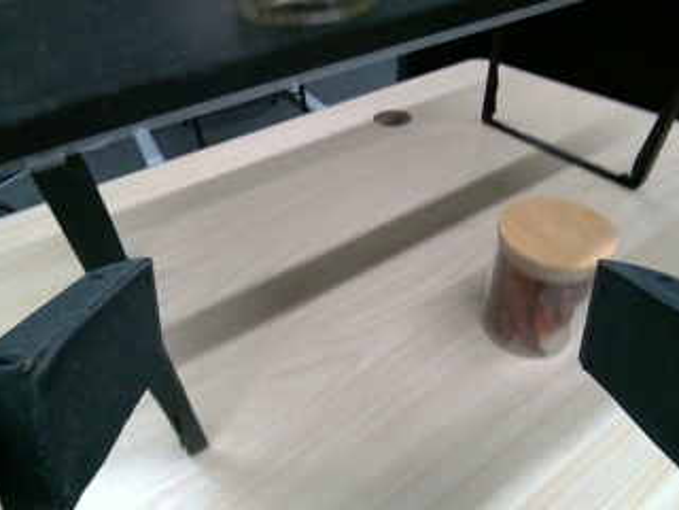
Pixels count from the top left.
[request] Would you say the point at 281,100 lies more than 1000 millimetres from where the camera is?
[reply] Yes.
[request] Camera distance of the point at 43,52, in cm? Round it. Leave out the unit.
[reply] 18
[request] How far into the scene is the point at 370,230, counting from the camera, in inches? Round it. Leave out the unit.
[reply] 17
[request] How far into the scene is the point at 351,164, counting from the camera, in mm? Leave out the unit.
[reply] 523
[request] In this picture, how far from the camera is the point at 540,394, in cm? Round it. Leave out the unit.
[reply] 30
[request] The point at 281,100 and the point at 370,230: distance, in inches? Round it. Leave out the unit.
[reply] 74
